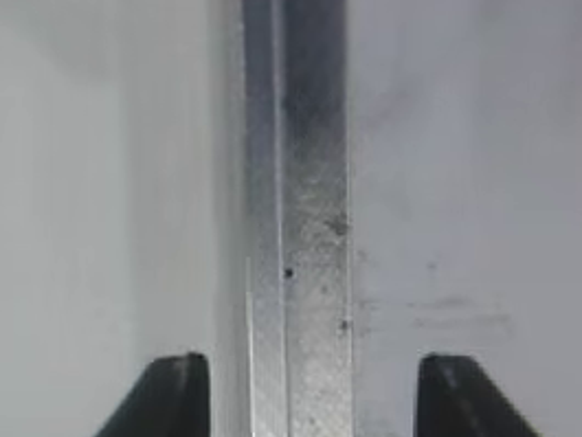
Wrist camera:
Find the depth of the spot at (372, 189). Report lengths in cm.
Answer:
17.0
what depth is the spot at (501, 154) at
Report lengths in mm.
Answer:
172
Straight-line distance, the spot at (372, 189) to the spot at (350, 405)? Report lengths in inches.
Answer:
1.4
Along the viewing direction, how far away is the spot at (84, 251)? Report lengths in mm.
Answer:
168
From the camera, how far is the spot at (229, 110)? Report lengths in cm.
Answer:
16.6
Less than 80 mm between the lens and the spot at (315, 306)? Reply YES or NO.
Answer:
NO
